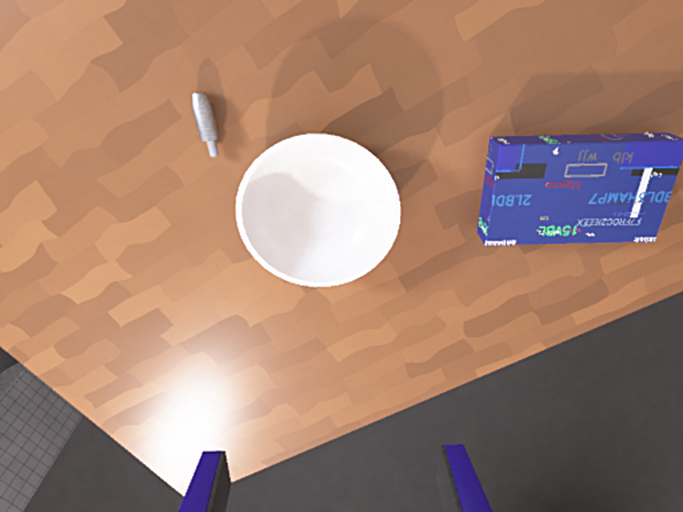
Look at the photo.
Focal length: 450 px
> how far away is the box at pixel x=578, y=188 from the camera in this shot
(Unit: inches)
approximately 10.9 in
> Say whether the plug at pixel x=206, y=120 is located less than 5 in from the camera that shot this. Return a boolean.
false
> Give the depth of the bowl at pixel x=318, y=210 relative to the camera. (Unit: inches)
approximately 11.8 in
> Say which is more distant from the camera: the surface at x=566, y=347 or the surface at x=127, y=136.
the surface at x=566, y=347
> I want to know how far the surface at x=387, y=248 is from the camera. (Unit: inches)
approximately 11.2 in
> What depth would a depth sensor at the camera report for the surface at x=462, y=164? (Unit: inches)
approximately 11.5 in
